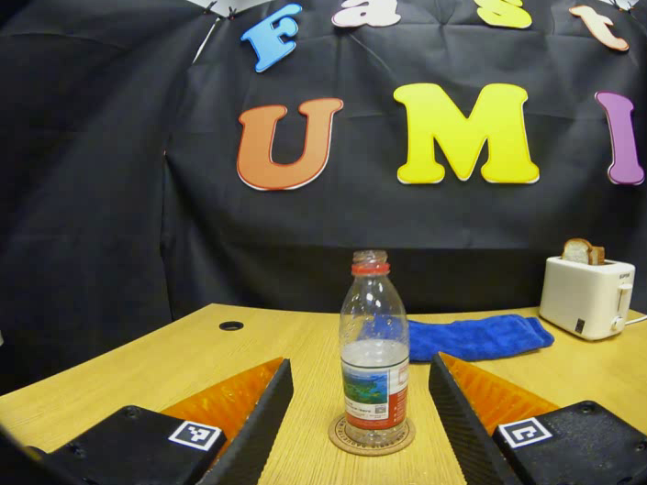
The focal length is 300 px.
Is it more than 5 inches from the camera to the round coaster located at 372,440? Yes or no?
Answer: yes
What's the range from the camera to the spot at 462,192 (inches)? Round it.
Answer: 22 inches
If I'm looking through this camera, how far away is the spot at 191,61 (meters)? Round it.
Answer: 0.75 meters
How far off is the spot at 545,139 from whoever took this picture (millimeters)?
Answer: 485 millimeters
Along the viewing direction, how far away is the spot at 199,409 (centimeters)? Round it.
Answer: 9 centimeters
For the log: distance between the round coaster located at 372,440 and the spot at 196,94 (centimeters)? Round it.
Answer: 100 centimeters
